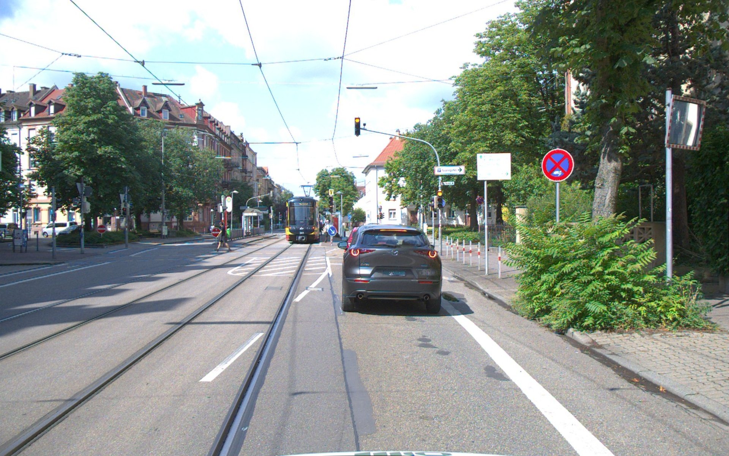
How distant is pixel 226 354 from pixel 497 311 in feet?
19.2

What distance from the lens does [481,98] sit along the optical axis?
120ft

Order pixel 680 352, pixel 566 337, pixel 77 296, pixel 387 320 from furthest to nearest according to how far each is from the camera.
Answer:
pixel 77 296 > pixel 387 320 > pixel 566 337 > pixel 680 352

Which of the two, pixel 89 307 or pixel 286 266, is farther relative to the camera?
pixel 286 266

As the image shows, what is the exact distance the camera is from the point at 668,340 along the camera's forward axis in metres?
8.29

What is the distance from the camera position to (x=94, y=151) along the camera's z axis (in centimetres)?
4824

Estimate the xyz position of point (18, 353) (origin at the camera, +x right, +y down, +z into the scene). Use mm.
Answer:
(-4222, 1483, 7361)

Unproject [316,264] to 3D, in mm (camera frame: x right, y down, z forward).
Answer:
(-2024, 1449, 23051)

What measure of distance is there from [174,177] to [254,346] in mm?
56855

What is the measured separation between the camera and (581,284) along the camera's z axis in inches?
365

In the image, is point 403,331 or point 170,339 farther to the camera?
point 403,331

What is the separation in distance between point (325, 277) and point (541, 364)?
1122 cm

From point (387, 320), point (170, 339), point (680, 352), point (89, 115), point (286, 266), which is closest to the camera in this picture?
point (680, 352)

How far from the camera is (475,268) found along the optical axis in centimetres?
2065

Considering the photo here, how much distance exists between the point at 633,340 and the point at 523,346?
5.28 feet

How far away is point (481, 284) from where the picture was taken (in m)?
16.5

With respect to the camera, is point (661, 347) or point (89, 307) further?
point (89, 307)

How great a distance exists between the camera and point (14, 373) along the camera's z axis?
21.0ft

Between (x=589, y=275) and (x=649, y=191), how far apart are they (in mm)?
10491

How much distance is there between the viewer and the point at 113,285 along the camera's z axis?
16.0 meters

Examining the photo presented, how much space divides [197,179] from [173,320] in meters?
65.1

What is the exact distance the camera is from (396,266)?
10.5 meters

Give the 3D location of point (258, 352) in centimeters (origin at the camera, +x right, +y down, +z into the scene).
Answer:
(-134, 146, 733)
